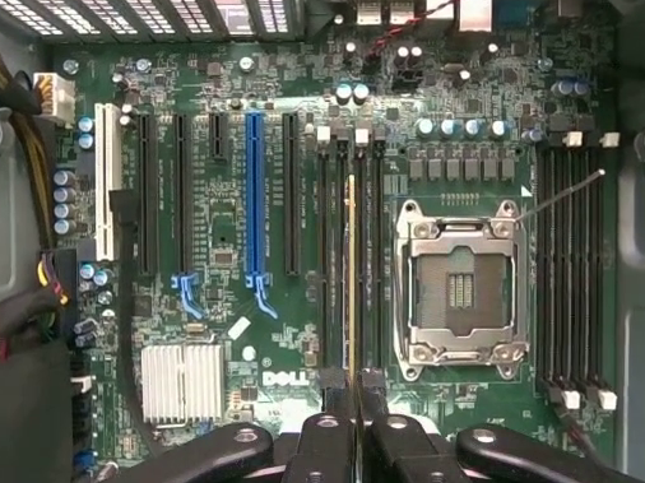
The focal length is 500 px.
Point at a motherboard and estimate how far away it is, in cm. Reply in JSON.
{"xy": [417, 147], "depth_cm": 28.7}
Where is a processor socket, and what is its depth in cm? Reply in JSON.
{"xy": [459, 266], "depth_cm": 28.5}
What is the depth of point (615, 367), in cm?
29.0
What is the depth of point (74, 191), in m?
0.286
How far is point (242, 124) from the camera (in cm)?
28.7
